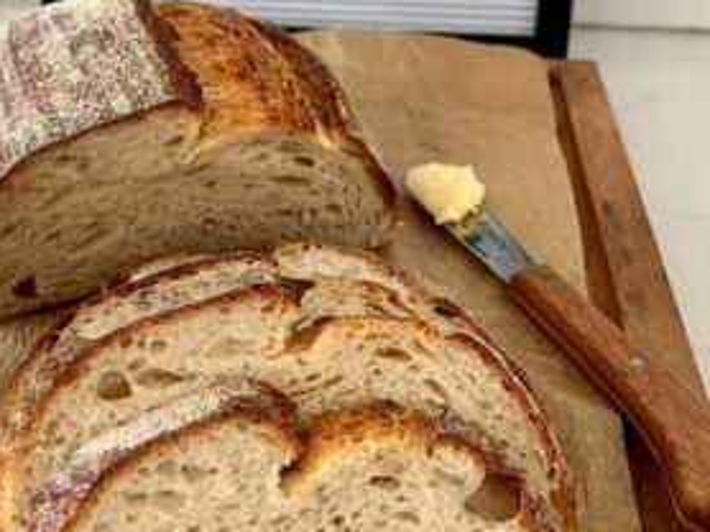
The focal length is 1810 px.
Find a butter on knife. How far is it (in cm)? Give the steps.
Position in the image: (445, 190)
Edge pixels: (407, 175), (481, 203)
Size in pixels = sqrt((481 - 407)**2 + (203 - 175)**2) = 79 px
True size ~ 2.4 cm
Distance from the camera = focal length * true size / size in pixels = 1810 * 2.4 / 79 = 55.0 cm
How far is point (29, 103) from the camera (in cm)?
50.2
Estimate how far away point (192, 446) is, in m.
0.405
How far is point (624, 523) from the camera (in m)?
0.444
